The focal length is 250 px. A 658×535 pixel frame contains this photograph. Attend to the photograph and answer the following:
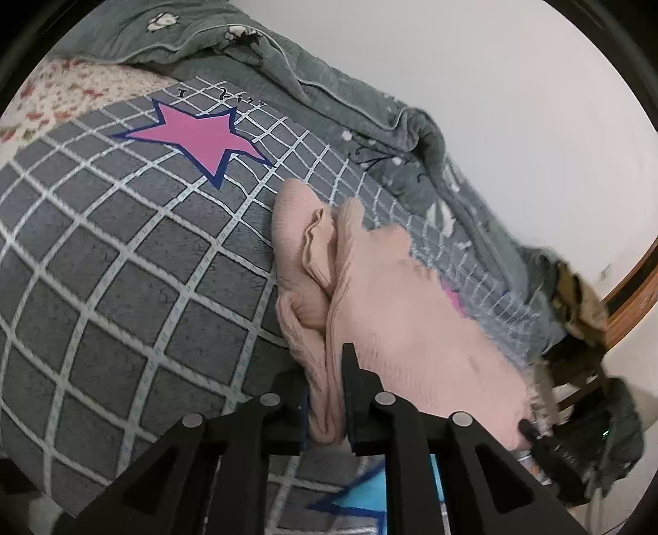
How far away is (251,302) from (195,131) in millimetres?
208

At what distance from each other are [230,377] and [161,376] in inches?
1.41

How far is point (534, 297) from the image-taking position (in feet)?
1.96

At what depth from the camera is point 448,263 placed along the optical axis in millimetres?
485

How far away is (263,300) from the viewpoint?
0.15m

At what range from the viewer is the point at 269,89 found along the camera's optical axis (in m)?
0.34

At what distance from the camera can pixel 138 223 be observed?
117 millimetres

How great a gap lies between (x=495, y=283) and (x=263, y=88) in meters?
0.67

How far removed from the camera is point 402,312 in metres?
0.19

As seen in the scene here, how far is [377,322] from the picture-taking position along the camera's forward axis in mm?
152

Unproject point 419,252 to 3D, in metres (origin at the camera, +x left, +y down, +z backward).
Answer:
(-0.166, -0.059, -0.420)

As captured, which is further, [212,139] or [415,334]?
[212,139]

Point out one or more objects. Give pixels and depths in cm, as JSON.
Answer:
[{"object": "grid-patterned blanket", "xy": [123, 268], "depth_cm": 10.1}, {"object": "pink knit garment", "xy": [394, 312], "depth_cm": 17.7}]

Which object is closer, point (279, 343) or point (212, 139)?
point (279, 343)

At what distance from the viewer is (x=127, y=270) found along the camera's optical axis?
102 millimetres

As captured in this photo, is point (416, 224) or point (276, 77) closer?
point (276, 77)

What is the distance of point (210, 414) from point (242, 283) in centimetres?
7.9

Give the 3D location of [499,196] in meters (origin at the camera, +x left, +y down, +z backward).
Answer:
(-0.685, -0.355, -0.777)
